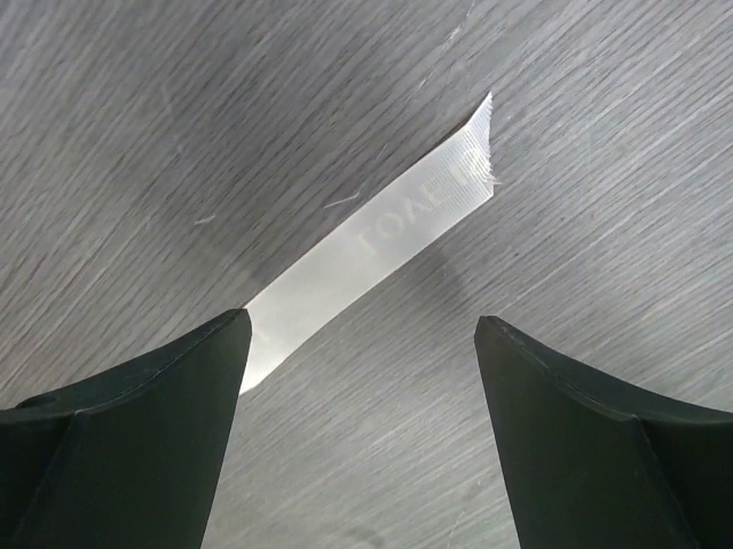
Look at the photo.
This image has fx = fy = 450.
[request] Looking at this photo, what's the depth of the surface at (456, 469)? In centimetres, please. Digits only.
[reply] 20.4
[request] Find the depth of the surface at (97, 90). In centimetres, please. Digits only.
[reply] 13.5
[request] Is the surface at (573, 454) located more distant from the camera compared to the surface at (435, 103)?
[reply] No
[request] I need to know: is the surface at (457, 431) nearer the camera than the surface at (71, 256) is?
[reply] No
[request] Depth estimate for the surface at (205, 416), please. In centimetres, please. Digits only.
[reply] 11.3
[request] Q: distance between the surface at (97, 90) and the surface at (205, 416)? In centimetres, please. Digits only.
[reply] 10.3
